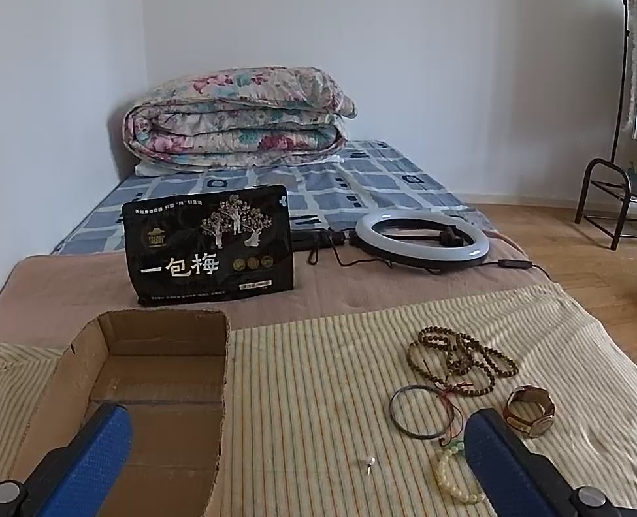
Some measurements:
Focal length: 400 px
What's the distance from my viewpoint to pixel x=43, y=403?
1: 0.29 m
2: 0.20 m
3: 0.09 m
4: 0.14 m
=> 1
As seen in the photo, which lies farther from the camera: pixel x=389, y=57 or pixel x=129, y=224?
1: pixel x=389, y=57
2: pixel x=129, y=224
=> 1
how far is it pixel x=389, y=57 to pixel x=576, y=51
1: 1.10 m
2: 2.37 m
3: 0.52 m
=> 1
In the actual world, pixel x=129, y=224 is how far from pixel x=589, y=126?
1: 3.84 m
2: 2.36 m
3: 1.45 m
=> 2
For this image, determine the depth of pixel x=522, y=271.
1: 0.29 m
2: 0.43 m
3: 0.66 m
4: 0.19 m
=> 3
